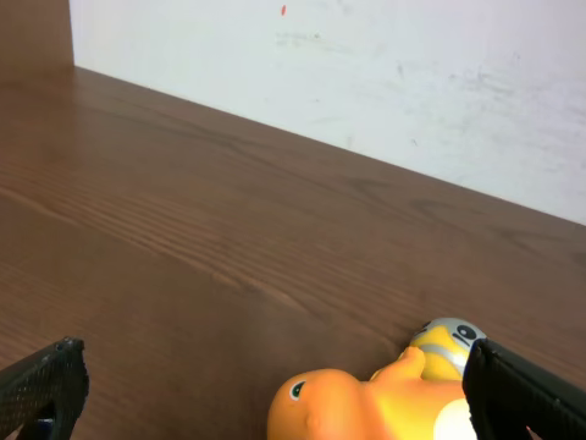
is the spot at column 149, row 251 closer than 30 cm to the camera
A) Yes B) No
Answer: B) No
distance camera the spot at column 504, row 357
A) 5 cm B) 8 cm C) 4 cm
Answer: B) 8 cm
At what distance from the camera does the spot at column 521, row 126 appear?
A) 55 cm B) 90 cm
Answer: A) 55 cm
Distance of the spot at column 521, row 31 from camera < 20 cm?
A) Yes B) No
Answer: B) No
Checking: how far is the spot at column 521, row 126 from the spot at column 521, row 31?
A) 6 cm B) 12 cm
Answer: B) 12 cm
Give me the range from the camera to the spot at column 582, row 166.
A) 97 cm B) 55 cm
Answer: B) 55 cm
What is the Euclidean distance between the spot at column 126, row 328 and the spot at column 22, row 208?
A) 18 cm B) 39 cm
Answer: A) 18 cm
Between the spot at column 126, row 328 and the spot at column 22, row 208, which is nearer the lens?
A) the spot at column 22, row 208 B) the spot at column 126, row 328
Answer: B) the spot at column 126, row 328
